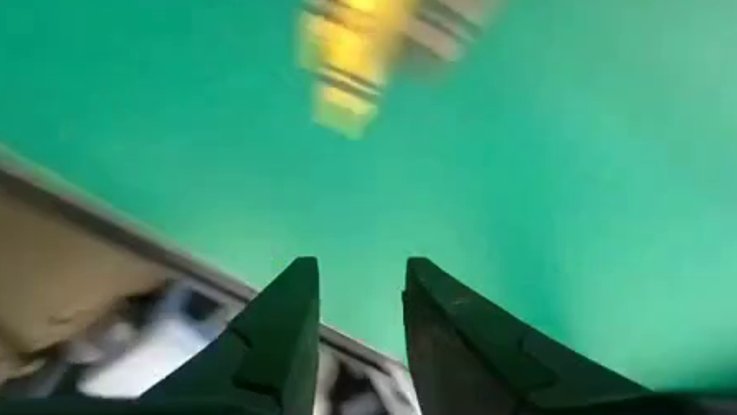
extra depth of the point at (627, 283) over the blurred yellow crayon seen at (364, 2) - 3 inches
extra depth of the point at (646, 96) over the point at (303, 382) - 3 inches
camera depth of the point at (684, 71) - 6 inches
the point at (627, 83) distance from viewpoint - 6 inches
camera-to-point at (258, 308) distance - 3 inches
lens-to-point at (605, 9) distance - 5 inches
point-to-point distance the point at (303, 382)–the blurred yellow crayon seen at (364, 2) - 4 inches
